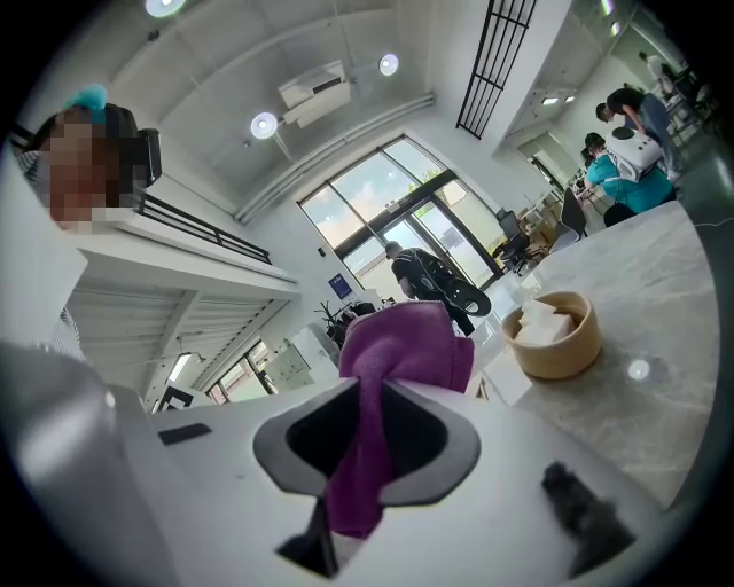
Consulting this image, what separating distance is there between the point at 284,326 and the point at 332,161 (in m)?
4.152

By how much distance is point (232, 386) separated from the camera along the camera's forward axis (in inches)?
144.80

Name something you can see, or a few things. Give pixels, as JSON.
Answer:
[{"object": "purple cloth", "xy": [404, 343]}]

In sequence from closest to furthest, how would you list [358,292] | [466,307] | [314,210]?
[466,307], [358,292], [314,210]

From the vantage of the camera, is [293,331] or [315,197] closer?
[293,331]

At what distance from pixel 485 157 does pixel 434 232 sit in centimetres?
261.5

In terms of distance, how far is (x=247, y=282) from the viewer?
204.5 cm

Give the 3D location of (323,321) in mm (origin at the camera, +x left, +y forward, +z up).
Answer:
(932, 3354, -567)

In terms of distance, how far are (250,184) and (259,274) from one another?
10.683ft

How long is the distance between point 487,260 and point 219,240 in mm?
5199

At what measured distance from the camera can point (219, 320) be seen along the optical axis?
2546 mm

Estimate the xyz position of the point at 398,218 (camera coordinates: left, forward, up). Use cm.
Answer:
(-63.2, 373.4, 170.6)

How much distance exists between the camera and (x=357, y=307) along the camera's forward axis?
10.093ft

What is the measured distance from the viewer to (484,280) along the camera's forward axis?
3436 mm

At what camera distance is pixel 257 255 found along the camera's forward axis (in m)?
3.279

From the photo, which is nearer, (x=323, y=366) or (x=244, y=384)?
(x=323, y=366)

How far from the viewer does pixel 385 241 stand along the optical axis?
374.7 cm

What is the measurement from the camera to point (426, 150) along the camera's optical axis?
3.850 metres
